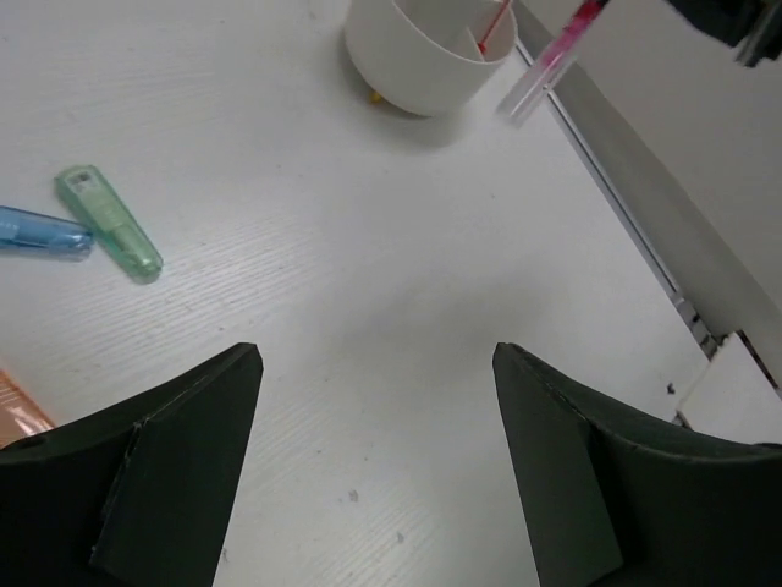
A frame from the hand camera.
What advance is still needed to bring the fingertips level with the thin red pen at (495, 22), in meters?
The approach depth from the fingertips to the thin red pen at (495, 22) is about 0.407 meters.

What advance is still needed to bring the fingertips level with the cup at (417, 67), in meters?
The approach depth from the fingertips to the cup at (417, 67) is about 0.328 meters.

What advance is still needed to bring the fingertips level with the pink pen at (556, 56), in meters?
The approach depth from the fingertips to the pink pen at (556, 56) is about 0.140 meters.

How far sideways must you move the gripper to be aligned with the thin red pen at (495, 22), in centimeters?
The TCP must translate sideways to align with the thin red pen at (495, 22), by 10.3 centimeters right.

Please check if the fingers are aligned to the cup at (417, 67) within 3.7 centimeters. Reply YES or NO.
NO

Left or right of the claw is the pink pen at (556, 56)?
The pink pen at (556, 56) is positioned to the gripper's right.

